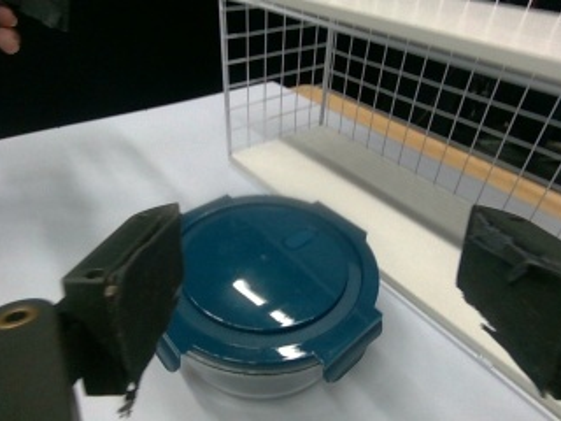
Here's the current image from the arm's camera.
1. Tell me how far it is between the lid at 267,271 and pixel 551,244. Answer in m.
0.177m
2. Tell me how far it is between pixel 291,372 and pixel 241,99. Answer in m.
0.526m
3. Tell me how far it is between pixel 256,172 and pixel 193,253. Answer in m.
0.202m
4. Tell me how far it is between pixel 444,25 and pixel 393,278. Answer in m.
0.191m
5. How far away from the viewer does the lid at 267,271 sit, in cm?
23.8cm
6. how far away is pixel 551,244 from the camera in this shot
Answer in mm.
76mm
